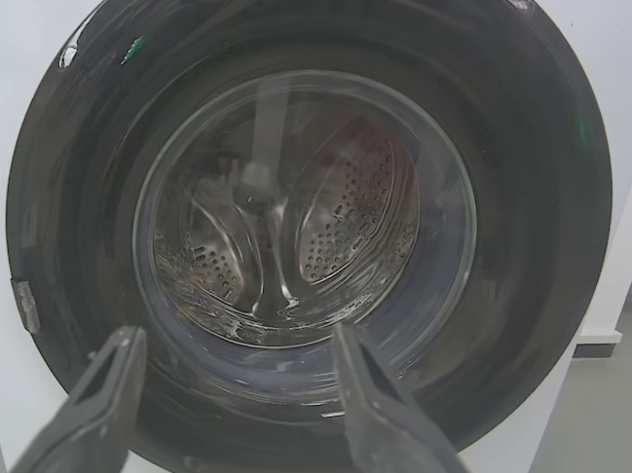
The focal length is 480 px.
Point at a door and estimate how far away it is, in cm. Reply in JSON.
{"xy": [67, 217], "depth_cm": 38.8}
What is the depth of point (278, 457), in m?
0.486
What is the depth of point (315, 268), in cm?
50.2
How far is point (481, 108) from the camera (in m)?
0.359
